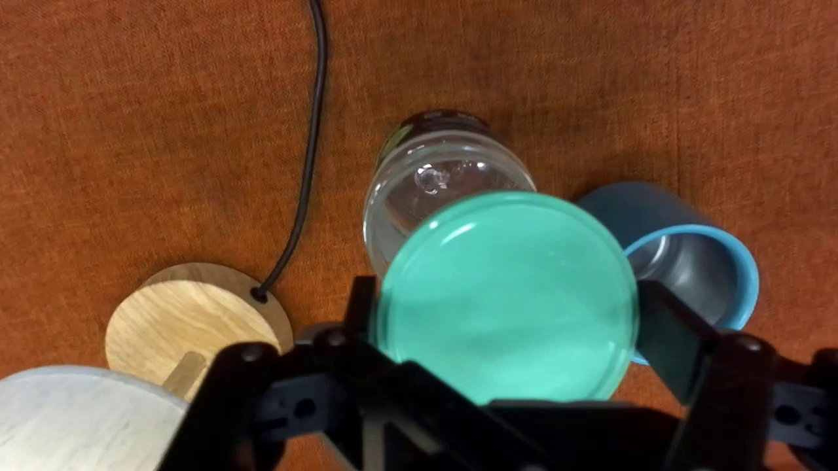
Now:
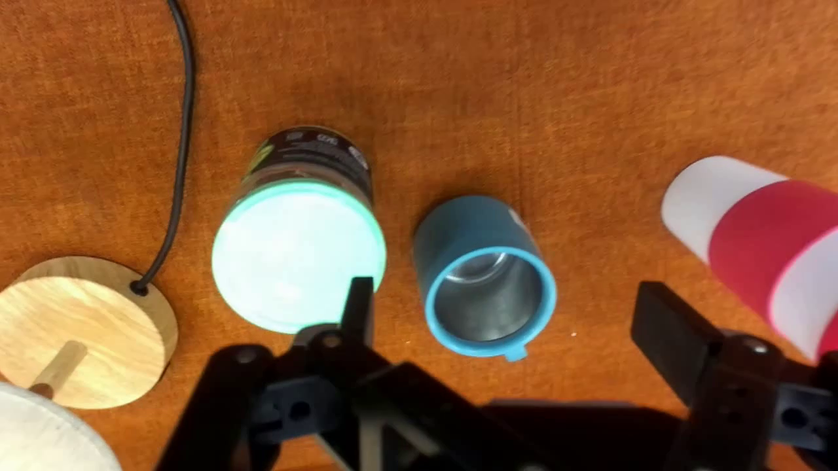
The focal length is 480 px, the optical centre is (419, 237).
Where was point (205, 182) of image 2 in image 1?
[330, 178]
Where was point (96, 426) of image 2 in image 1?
hidden
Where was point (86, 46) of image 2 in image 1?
[221, 38]
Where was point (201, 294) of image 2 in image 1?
[320, 303]
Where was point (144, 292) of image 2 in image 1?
[263, 299]
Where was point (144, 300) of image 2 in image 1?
[264, 308]
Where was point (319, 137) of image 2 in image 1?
[459, 115]
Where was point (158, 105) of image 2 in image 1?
[287, 97]
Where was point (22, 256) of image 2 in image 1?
[146, 263]
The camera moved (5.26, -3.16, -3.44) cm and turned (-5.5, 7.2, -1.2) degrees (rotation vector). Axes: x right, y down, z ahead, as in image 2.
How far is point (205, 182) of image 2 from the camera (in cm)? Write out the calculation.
In image 1: (330, 178)
Lens distortion: small
With the camera's turn undone = (330, 178) rotated by (5.5, -7.2, 1.2) degrees = (265, 125)
Disparity in x = 265 - 205 = 60 px
Pixels from centre = 265 - 419 = -154 px
Depth = (focal length × move right - pixels from centre × move ahead) / disparity = (480 × 5.26 - (-154) × (-3.44)) / 60 = (2524.8 - 529.76) / 60 = 1995.04 / 60 = 33.3 cm
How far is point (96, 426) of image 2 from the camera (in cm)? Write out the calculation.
In image 1: hidden, so can't triangulate
Depth ≈ 43.3 cm
